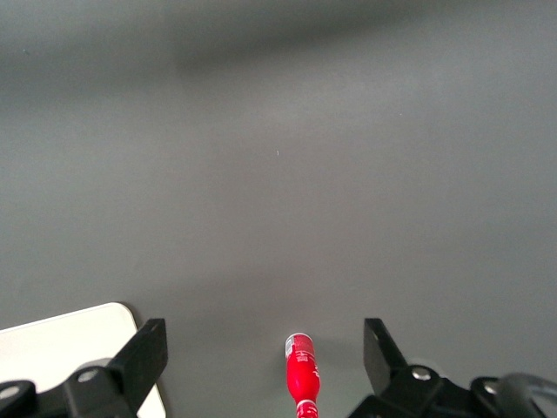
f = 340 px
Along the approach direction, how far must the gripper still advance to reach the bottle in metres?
About 0.343 m

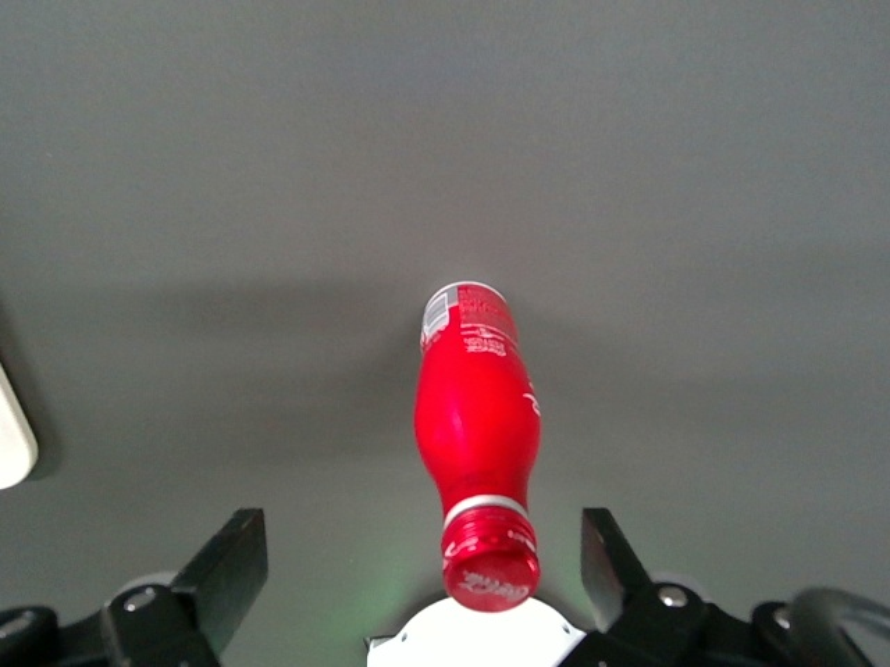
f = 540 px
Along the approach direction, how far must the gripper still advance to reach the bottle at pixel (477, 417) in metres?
About 0.030 m

